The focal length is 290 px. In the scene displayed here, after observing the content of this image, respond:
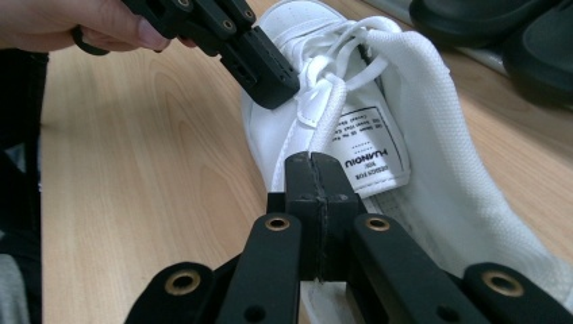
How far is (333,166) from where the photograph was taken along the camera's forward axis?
10.0 centimetres

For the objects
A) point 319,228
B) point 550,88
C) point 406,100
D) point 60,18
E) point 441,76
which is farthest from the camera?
point 550,88

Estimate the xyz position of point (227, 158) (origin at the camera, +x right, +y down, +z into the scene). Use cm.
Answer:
(-4.5, -0.2, 22.8)

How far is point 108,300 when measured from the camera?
179mm

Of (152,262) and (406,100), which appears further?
(152,262)

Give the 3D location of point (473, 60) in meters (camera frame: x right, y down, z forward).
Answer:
(0.159, -0.086, 0.247)

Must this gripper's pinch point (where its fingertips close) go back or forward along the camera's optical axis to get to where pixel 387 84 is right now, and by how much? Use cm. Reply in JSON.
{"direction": "forward", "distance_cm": 3.7}

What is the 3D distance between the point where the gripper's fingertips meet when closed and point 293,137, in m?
0.032

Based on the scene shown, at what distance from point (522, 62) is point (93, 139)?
34.4cm

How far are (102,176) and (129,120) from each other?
0.061 metres

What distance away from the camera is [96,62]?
13.64 inches

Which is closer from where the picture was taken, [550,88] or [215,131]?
[550,88]

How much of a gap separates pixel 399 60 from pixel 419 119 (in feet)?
0.085

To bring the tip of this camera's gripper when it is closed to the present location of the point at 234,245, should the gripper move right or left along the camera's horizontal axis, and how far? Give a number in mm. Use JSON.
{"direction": "left", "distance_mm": 41}

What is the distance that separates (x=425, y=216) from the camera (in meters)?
0.140

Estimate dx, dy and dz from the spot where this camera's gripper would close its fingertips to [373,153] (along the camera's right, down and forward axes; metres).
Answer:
(0.033, -0.011, 0.029)

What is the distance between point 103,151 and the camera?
25.6 centimetres

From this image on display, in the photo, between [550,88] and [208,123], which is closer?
[550,88]

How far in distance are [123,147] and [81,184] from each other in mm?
43

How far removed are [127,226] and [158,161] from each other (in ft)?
0.185

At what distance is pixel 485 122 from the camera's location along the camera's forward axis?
0.209 metres

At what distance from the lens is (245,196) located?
206mm

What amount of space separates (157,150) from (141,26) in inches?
4.86

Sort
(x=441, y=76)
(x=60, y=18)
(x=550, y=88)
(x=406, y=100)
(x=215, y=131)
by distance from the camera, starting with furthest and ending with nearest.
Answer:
1. (x=215, y=131)
2. (x=550, y=88)
3. (x=60, y=18)
4. (x=406, y=100)
5. (x=441, y=76)

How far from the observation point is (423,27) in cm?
23.9

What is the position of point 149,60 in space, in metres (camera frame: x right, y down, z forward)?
(-0.154, -0.115, 0.330)

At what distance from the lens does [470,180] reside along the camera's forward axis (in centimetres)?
10.1
